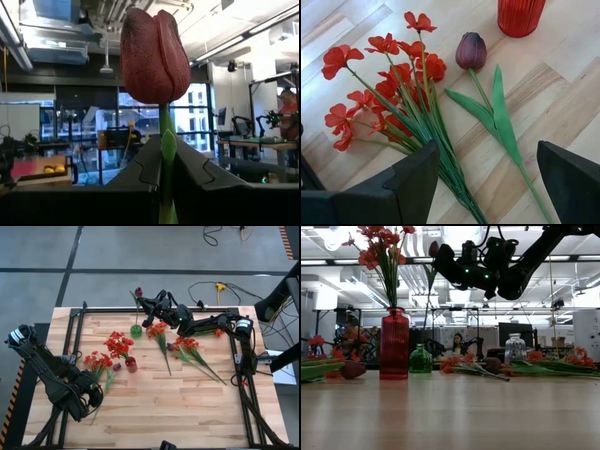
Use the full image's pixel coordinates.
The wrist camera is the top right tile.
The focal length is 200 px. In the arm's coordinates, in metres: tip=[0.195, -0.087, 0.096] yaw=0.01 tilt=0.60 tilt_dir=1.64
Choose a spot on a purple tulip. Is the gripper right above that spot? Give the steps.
Purple tulip: at (472, 51)
Where the gripper would land: (485, 157)
Offset right in the picture ≈ -0.013 m
Offset up in the picture ≈ 0.113 m
Picture right, in the arm's axes = (cos(yaw), sin(yaw)) = (cos(0.01), sin(0.01)) = (1.000, 0.010)
Picture up, in the arm's axes = (-sin(yaw), cos(yaw)) = (-0.010, 1.000)
Move = offset right * picture right + offset up * picture up = -0.013 * (1.000, 0.010) + 0.113 * (-0.010, 1.000) = (-0.014, 0.113) m
Target = tip + move = (0.195, -0.087) + (-0.014, 0.113) = (0.181, 0.026) m
Length of the move = sqrt((-0.014)^2 + 0.113^2) = 0.114 m
Lined up (within 0.02 m)? 0.114 >= 0.02, so no
